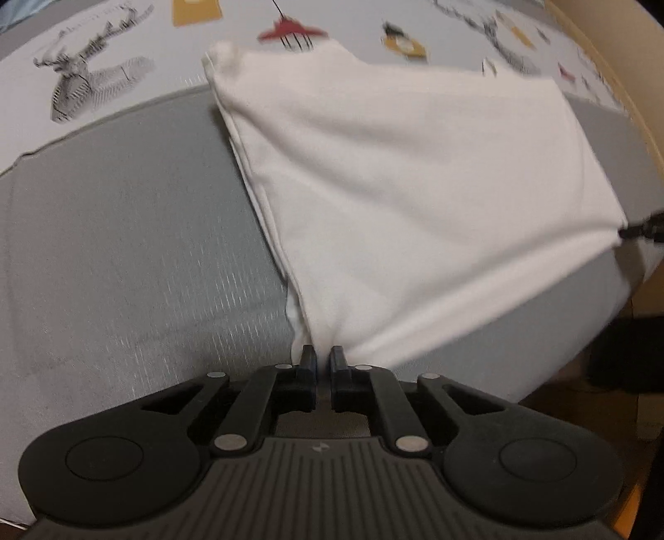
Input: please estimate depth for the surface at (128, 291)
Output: 17.4 cm
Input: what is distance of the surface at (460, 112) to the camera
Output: 22.4 cm
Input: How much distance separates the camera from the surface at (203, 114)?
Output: 21.2 cm
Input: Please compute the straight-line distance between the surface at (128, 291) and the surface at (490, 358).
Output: 26.7 cm
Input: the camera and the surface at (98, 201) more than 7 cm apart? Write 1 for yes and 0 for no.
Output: 1
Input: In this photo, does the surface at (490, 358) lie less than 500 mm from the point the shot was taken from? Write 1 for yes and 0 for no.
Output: 1
